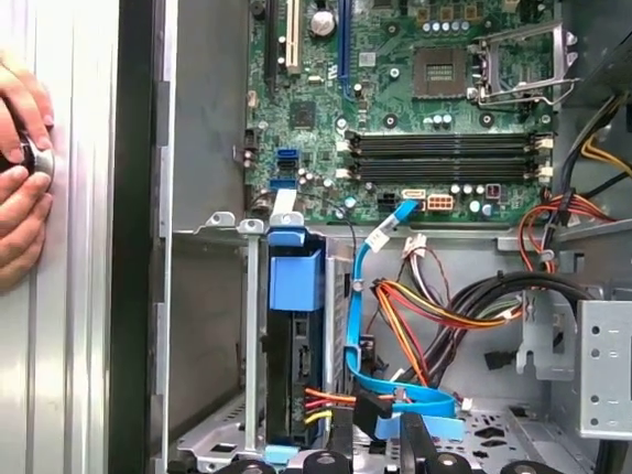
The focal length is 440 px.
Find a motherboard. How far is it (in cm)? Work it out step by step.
Position in the image: (390, 96)
Edges: (248, 109), (553, 109)
Size in the image = 553 − 248 = 305 px
Real size ≈ 24.2 cm
Depth = focal length × real size ÷ size in the image = 440 × 24.2 ÷ 305 = 34.9 cm
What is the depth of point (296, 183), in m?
0.354
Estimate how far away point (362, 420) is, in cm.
16.3
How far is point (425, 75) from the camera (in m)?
0.343
